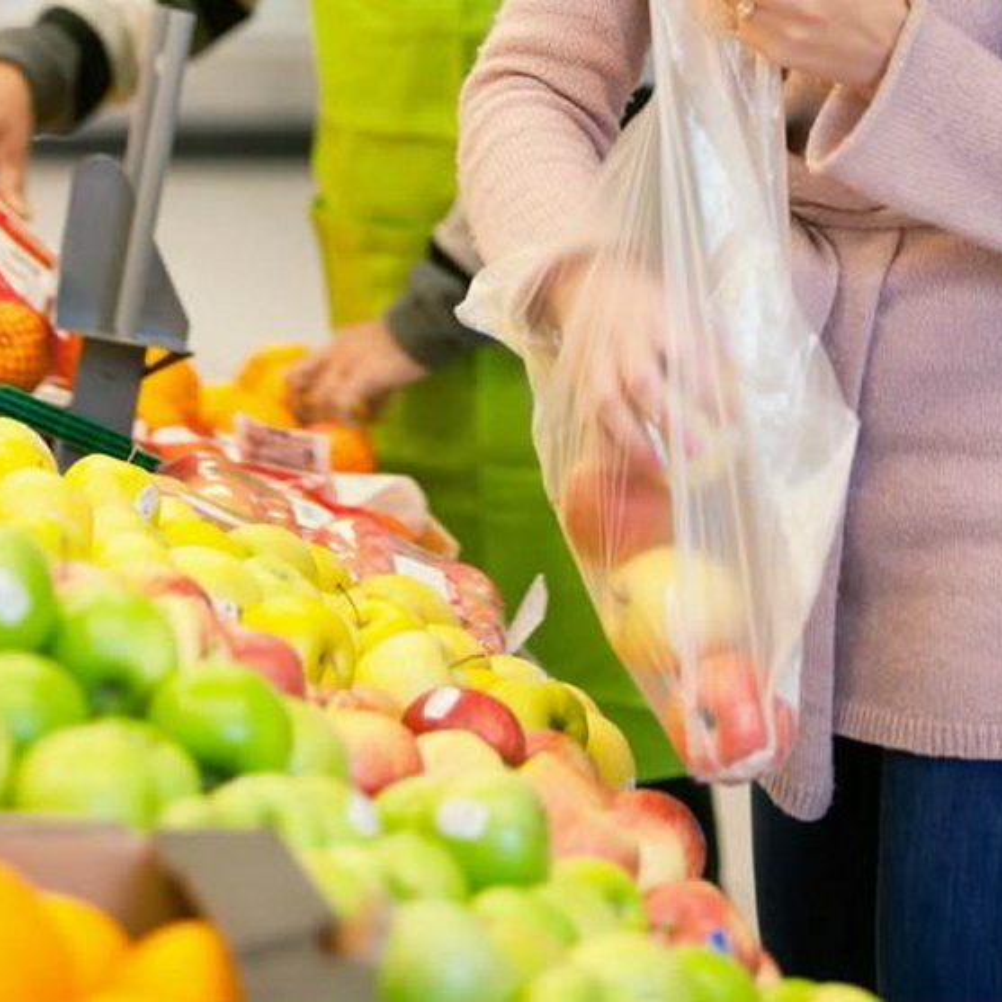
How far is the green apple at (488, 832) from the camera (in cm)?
215.5
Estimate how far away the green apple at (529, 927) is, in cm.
210.5
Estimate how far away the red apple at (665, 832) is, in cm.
237.5
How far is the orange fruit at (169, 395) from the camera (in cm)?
360.0
